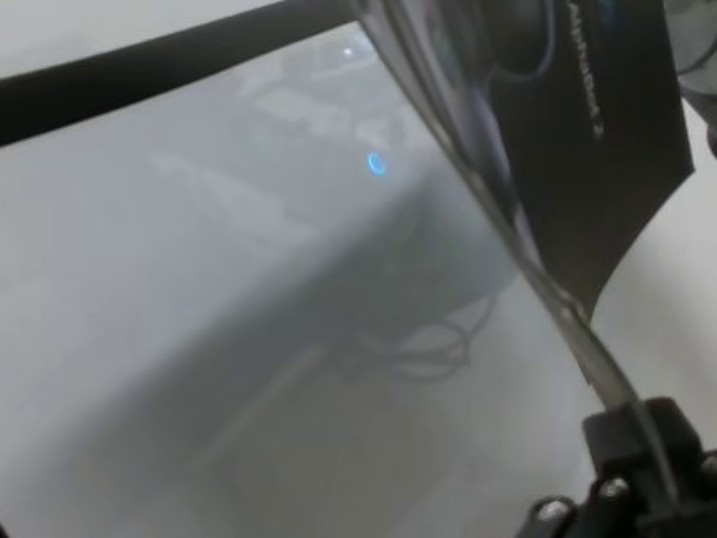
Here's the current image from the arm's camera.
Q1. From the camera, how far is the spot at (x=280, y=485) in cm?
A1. 28.8 cm

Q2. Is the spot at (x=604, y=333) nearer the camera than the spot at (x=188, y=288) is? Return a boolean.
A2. false

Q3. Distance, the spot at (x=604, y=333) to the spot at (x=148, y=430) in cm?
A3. 32.3 cm

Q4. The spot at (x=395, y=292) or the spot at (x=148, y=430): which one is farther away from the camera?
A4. the spot at (x=395, y=292)

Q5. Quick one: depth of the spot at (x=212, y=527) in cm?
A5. 26.3 cm

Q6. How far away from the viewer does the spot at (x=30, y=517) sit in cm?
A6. 22.3 cm

